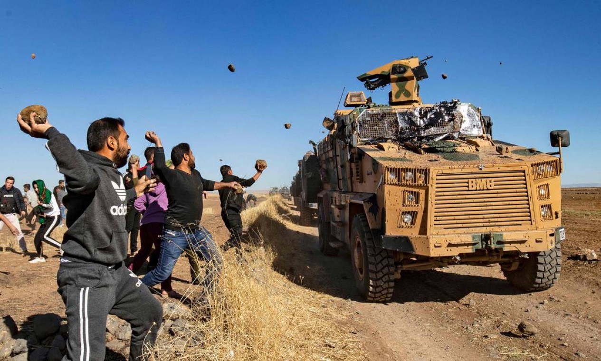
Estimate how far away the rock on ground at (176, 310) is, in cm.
395.7
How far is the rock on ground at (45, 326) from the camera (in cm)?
359.0
